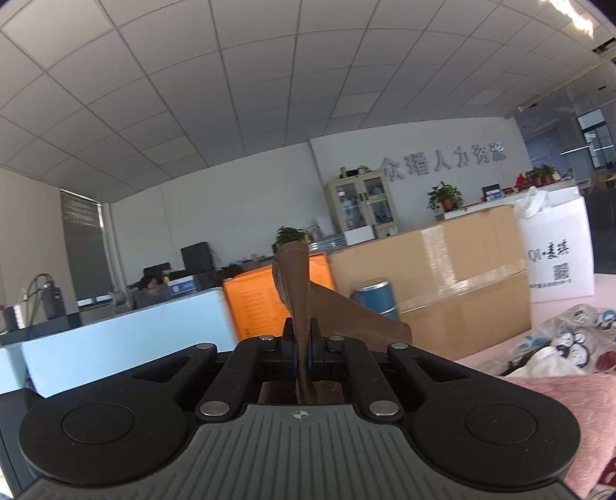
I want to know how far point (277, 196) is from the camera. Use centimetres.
415.6 centimetres
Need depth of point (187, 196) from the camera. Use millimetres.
4051 millimetres
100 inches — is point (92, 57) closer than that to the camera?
yes
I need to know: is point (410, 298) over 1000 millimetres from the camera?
no
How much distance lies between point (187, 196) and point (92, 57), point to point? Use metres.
2.893 metres
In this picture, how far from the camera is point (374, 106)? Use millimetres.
3449 millimetres
